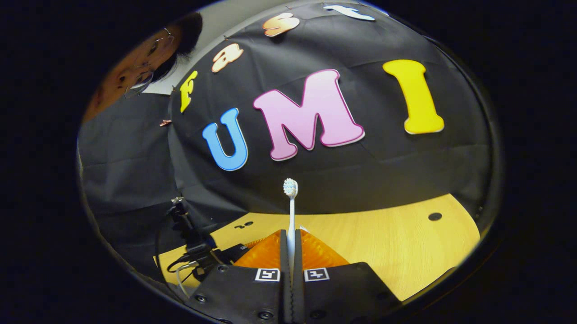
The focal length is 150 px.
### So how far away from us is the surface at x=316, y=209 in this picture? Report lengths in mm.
624 millimetres

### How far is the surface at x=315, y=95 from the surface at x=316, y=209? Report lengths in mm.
529 millimetres

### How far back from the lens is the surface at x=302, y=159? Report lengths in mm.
537 millimetres

